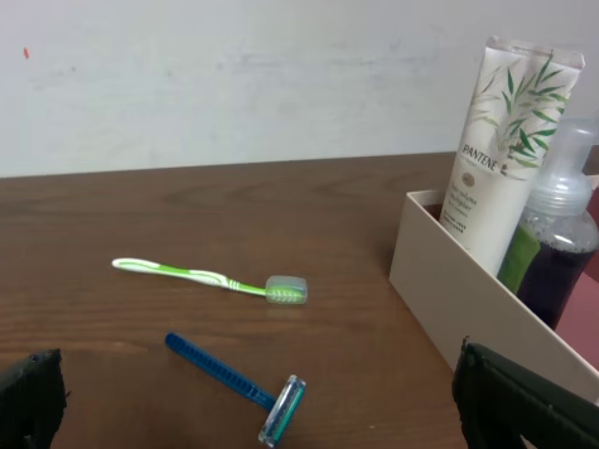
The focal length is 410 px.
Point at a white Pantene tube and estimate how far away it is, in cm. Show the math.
Location: (530, 72)
Edge pixels: (457, 240), (538, 47)
Apparent size = sqrt((538 - 457)^2 + (240 - 47)^2) = 209 px
Real size: about 12.6 cm
Distance from the camera = focal length * real size / apparent size = 410 * 12.6 / 209 = 24.7 cm
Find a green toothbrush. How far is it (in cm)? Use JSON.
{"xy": [286, 289], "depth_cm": 35.5}
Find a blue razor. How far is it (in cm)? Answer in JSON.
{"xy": [280, 406], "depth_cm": 25.8}
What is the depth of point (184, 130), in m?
0.58
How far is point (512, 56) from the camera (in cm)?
24.5
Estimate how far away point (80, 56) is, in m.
0.52
